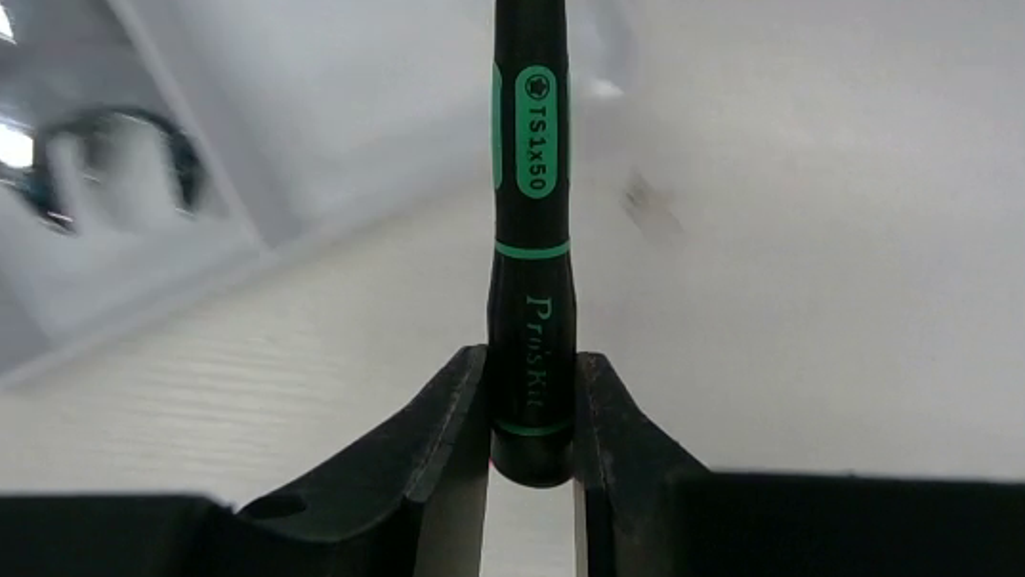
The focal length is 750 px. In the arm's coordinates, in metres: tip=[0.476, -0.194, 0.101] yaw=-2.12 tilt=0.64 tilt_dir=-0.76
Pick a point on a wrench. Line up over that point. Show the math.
Wrench: pixel (88, 155)
Spot straight below the gripper: (529, 366)
Offset right in the picture ~ -0.109 m
Offset up in the picture ~ 0.036 m
Picture right, in the arm's axes = (cos(yaw), sin(yaw)) = (cos(-2.12), sin(-2.12)) = (-0.522, -0.853)
Picture up, in the arm's axes = (-sin(yaw), cos(yaw)) = (0.853, -0.522)
Move = offset right * picture right + offset up * picture up = -0.109 * (-0.522, -0.853) + 0.036 * (0.853, -0.522) = (0.088, 0.074) m
Goal = tip + move = (0.476, -0.194) + (0.088, 0.074) = (0.564, -0.120) m
Length of the move = sqrt(0.088**2 + 0.074**2) = 0.115 m
Already lined up (within 0.02 m)? 0.115 >= 0.02, so no
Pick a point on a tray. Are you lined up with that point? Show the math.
Tray: pixel (241, 41)
Spot straight below the gripper: (529, 366)
Offset right in the picture ~ -0.067 m
Offset up in the picture ~ 0.066 m
Picture right, in the arm's axes = (cos(yaw), sin(yaw)) = (cos(-2.12), sin(-2.12)) = (-0.522, -0.853)
Picture up, in the arm's axes = (-sin(yaw), cos(yaw)) = (0.853, -0.522)
Move = offset right * picture right + offset up * picture up = -0.067 * (-0.522, -0.853) + 0.066 * (0.853, -0.522) = (0.091, 0.023) m
Goal = tip + move = (0.476, -0.194) + (0.091, 0.023) = (0.567, -0.171) m
Length of the move = sqrt(0.091**2 + 0.023**2) = 0.094 m
Lined up (within 0.02 m)? 0.094 >= 0.02, so no
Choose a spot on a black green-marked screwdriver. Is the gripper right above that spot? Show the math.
Black green-marked screwdriver: pixel (529, 136)
Spot straight below the gripper: (529, 366)
Offset right in the picture ~ -0.001 m
Offset up in the picture ~ 0.046 m
Picture right, in the arm's axes = (cos(yaw), sin(yaw)) = (cos(-2.12), sin(-2.12)) = (-0.522, -0.853)
Picture up, in the arm's axes = (-sin(yaw), cos(yaw)) = (0.853, -0.522)
Move = offset right * picture right + offset up * picture up = -0.001 * (-0.522, -0.853) + 0.046 * (0.853, -0.522) = (0.040, -0.023) m
Goal = tip + move = (0.476, -0.194) + (0.040, -0.023) = (0.516, -0.217) m
Length of the move = sqrt(0.040**2 + (-0.023)**2) = 0.046 m
Lined up (within 0.02 m)? 0.046 >= 0.02, so no
